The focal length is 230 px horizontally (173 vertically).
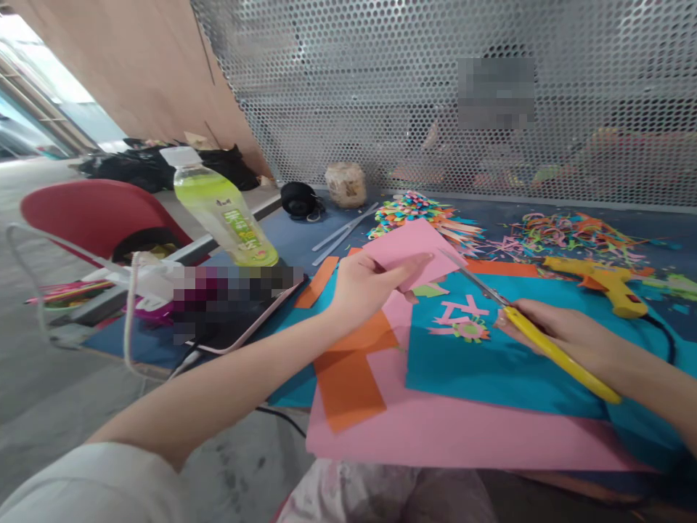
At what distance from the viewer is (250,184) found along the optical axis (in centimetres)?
310.0

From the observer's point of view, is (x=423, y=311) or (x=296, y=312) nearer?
(x=423, y=311)

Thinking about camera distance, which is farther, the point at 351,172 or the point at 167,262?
the point at 351,172

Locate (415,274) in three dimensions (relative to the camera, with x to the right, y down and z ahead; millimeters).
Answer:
(65, 17, 211)

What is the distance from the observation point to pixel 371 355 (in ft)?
0.80

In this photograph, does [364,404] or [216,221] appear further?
[216,221]

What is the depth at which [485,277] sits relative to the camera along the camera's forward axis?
0.31 m

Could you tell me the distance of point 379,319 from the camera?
0.28 metres

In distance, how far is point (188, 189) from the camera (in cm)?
28.1

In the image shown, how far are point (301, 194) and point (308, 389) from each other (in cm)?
47.1

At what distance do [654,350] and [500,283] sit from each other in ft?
0.56

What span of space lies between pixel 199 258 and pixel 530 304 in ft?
1.90

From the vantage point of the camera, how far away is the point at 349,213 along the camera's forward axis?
53.0 centimetres

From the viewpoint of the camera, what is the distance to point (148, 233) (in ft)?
3.29

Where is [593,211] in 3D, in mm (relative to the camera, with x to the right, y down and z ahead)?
(543, -148, 435)

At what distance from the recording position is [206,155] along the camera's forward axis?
9.037 feet

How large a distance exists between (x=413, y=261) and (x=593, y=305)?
26.8 cm

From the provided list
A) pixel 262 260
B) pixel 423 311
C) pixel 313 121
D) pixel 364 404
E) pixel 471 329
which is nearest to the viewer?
pixel 364 404

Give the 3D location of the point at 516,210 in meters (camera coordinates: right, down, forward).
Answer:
(0.382, -0.155, 0.470)

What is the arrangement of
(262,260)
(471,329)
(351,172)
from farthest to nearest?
(351,172), (262,260), (471,329)

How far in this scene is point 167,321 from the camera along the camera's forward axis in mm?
309

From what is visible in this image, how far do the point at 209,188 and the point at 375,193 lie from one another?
41.5cm

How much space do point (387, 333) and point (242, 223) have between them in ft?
0.87
